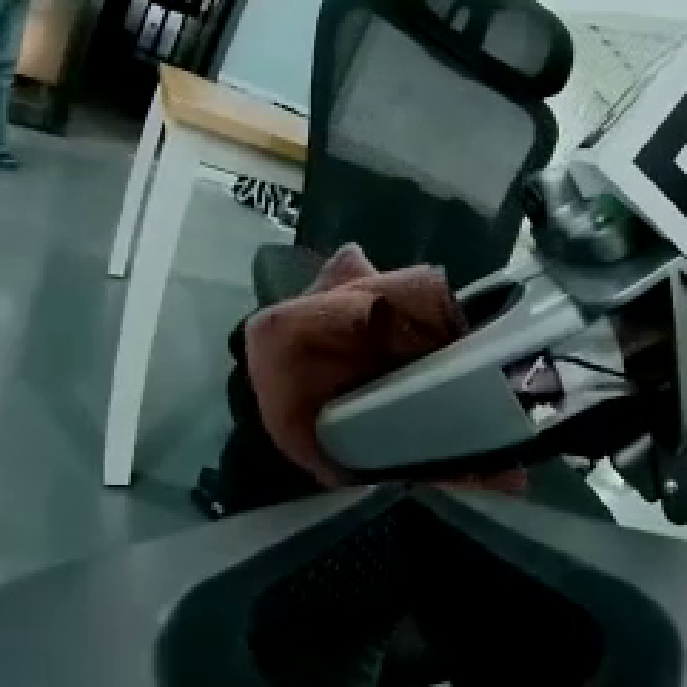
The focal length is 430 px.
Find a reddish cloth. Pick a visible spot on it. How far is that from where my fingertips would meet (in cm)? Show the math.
Where the fingertips would meet: at (434, 485), depth: about 11.0 cm
Reddish cloth: at (360, 323), depth: about 14.0 cm
Ahead = object depth - fingertip depth = 14.0 - 11.0 = 3.0 cm
Right of the fingertips: about -2.2 cm
Down from the fingertips: about -4.1 cm
Straight-line distance = sqrt(ahead^2 + right^2 + down^2) = sqrt(3.0^2 + (-2.2)^2 + (-4.1)^2) = 5.5 cm
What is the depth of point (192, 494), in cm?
80.0
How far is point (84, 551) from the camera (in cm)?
58.2
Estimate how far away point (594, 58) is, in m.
3.699
